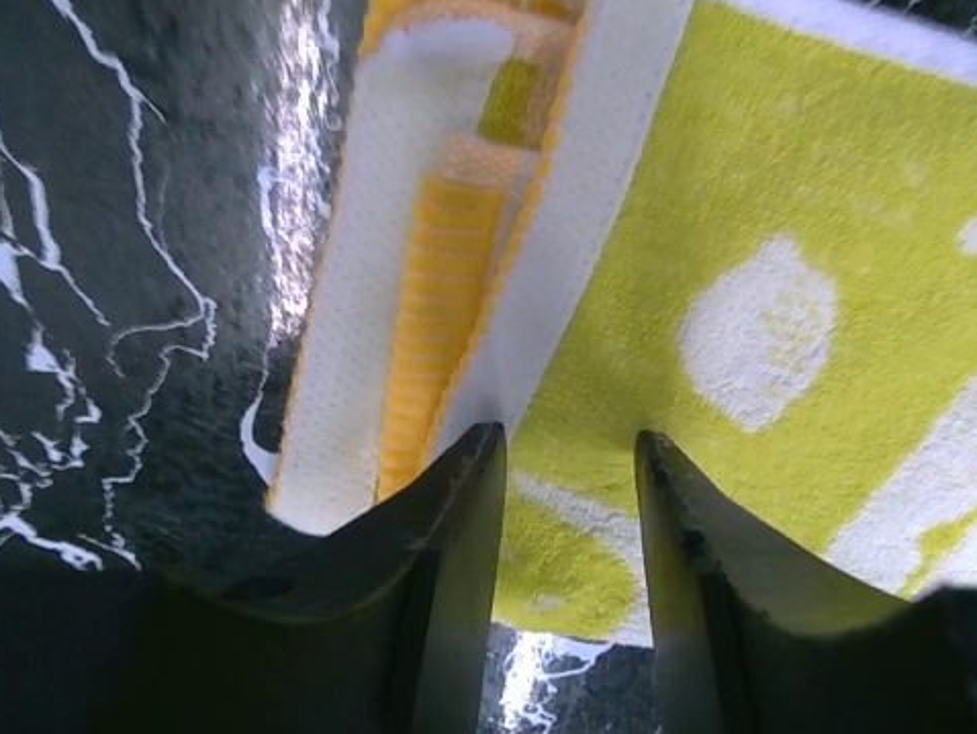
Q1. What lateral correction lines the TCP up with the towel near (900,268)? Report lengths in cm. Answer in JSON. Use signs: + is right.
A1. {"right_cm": 5.9}

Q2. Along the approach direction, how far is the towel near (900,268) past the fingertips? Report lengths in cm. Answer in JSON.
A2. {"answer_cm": 2.2}

